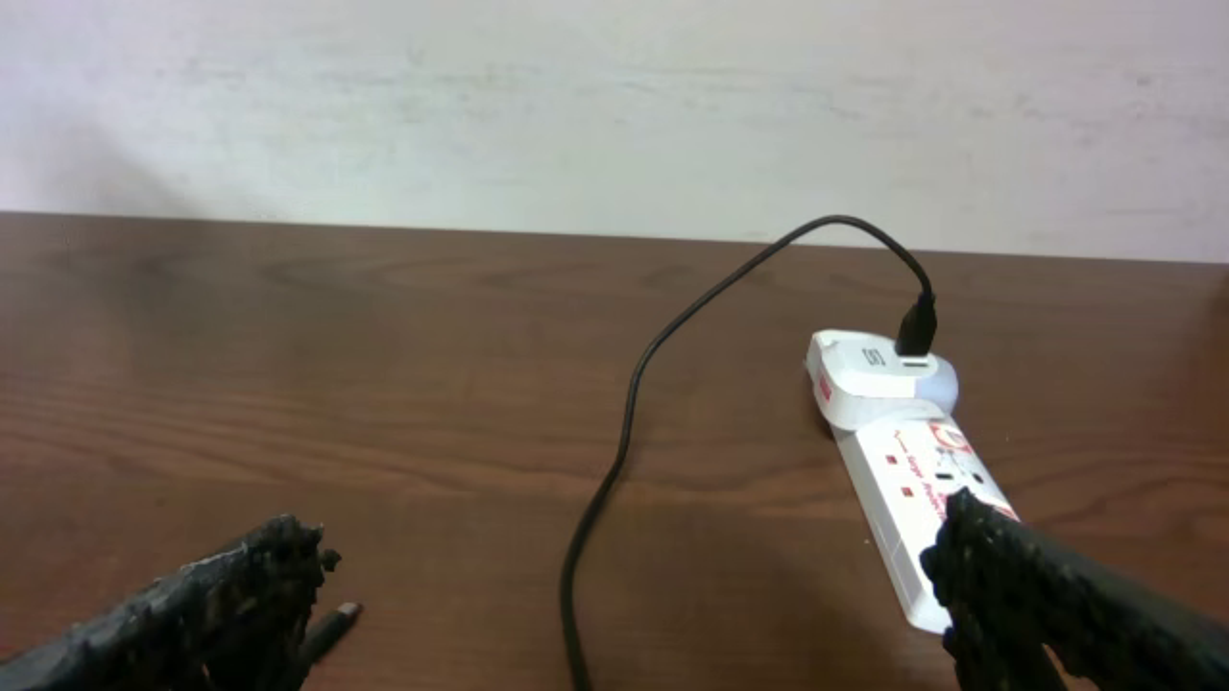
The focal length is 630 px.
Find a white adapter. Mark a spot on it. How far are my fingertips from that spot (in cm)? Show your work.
Where the fingertips would meet: at (607, 571), depth ~ 9.5 cm
White adapter: at (886, 394), depth ~ 33.6 cm
Ahead = object depth - fingertip depth = 33.6 - 9.5 = 24.1 cm
Right of the fingertips ~ 15.0 cm
Down from the fingertips ~ -0.7 cm
Total distance = sqrt(ahead**2 + right**2 + down**2) = sqrt(24.1**2 + 15.0**2 + (-0.7)**2) = 28.4 cm
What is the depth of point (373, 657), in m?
0.250
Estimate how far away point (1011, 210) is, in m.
0.579
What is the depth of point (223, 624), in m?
0.076
